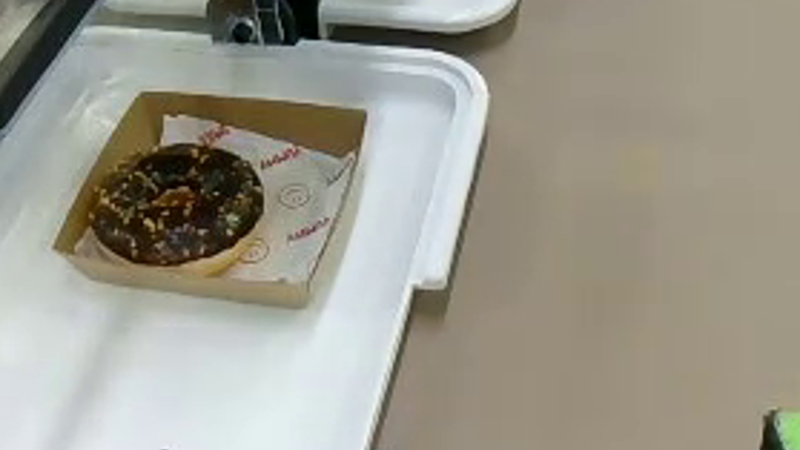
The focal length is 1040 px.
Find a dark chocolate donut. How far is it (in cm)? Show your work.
Location: (179, 202)
Opposite edges: (96, 204), (262, 204)
Apparent size = 262 − 96 = 166 px
Real size ≈ 8.8 cm
Depth = focal length × real size ÷ apparent size = 1040 × 8.8 ÷ 166 = 55.1 cm
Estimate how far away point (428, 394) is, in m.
0.482
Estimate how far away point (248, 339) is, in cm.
50.6
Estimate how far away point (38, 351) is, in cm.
50.6
